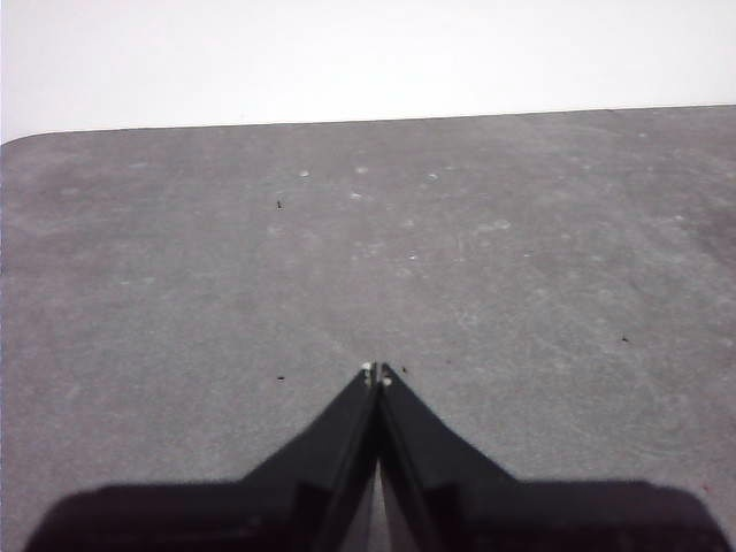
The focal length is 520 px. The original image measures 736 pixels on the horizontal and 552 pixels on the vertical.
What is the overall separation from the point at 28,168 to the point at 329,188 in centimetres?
34.7

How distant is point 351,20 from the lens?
690mm

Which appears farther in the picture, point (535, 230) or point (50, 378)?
point (535, 230)

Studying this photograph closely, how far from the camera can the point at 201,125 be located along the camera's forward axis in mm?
732

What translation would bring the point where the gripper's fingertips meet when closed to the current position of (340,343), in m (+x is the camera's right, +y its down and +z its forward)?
(-0.023, 0.016, 0.200)

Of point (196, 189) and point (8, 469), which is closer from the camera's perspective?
point (8, 469)

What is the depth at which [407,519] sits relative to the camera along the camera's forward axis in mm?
87

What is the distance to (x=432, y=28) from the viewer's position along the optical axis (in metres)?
0.711

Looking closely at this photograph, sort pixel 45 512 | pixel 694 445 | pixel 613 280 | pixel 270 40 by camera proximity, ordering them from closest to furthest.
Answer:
pixel 45 512
pixel 694 445
pixel 613 280
pixel 270 40

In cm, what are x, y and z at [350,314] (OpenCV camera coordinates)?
(-1.8, 2.6, 35.9)

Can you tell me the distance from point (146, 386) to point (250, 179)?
0.319m

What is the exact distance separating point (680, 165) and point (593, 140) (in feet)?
0.368

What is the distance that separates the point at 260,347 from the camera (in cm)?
32.8

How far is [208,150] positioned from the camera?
2.137 ft

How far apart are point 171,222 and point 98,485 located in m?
0.281

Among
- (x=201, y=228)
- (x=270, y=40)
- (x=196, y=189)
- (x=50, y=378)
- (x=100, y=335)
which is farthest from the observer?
(x=270, y=40)

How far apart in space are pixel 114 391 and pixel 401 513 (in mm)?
254

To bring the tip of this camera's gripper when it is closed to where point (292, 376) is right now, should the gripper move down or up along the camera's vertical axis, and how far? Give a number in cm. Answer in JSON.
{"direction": "down", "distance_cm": 3.2}

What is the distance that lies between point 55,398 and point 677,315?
39.4cm

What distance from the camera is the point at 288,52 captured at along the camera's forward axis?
0.699 metres

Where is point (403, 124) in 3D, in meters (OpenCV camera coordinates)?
(0.038, -0.219, 0.752)

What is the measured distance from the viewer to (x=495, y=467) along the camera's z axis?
8.2cm

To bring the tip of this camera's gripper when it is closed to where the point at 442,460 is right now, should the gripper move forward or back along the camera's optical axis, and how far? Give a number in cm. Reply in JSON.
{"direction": "back", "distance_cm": 4.8}

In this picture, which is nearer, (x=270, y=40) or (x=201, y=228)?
(x=201, y=228)

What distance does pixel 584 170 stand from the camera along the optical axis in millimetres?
598

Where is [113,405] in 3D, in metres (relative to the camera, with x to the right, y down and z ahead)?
(-0.144, 0.070, 0.287)

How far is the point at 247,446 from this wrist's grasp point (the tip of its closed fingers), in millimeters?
158
